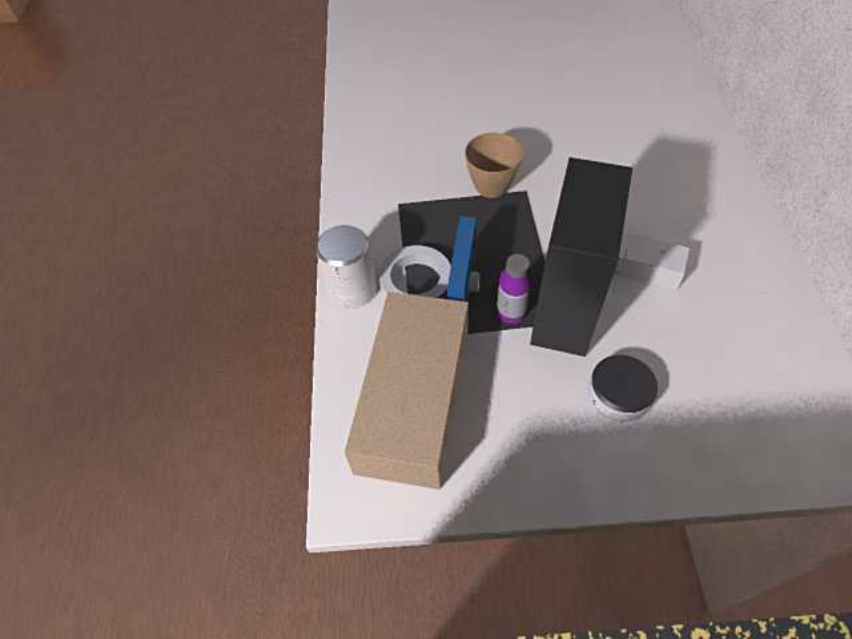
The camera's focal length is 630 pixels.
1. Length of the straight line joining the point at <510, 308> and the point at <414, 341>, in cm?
16 cm
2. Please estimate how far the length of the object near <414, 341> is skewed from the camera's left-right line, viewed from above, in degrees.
79°
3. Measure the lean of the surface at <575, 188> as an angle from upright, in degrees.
90°
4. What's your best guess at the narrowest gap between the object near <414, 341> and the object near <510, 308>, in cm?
5 cm
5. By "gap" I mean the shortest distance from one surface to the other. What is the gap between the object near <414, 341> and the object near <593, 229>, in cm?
9 cm
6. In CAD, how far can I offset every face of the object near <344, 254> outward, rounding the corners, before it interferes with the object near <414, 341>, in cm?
5 cm
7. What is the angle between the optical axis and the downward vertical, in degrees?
33°
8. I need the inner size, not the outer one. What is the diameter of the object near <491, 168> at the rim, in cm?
9 cm
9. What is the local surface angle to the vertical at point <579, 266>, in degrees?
0°
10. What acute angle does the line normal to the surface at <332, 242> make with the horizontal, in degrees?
90°
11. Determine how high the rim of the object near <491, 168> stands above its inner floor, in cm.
7 cm
